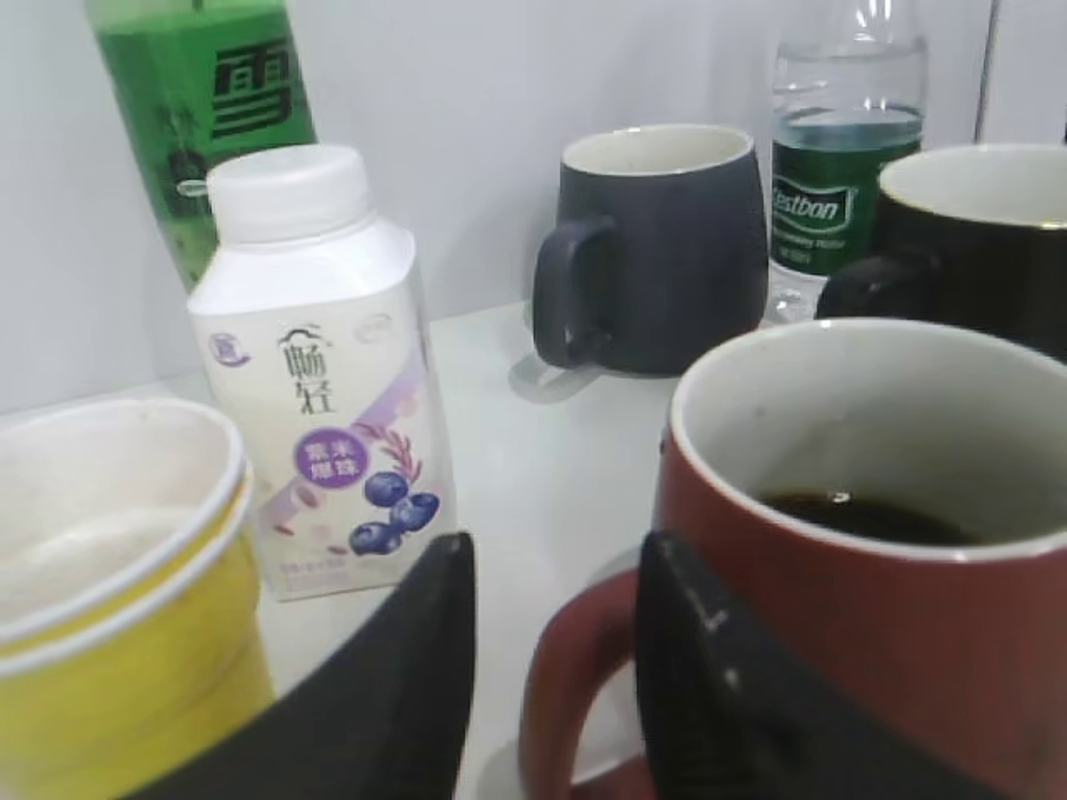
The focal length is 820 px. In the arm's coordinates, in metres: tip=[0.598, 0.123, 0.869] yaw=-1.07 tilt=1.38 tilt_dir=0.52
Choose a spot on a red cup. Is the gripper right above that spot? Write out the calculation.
Red cup: at (866, 549)
Going straight down, the gripper lands at: (555, 644)
Gap right in the picture ≈ 0.039 m
Gap up in the picture ≈ -0.008 m, after correcting for the viewing angle (in raw pixels, the point is above the landing spot)
Picture right, in the arm's axes = (cos(yaw), sin(yaw)) = (cos(-1.07), sin(-1.07)) = (0.480, -0.877)
Picture up, in the arm's axes = (-sin(yaw), cos(yaw)) = (0.877, 0.480)
Move = gap right * picture right + gap up * picture up = 0.039 * (0.480, -0.877) + (-0.008) * (0.877, 0.480) = (0.012, -0.038) m
Goal = tip + move = (0.598, 0.123) + (0.012, -0.038) = (0.610, 0.085) m
Length of the move = sqrt(0.012^2 + (-0.038)^2) = 0.040 m
Lined up (within 0.02 m)? 0.040 >= 0.02, so no
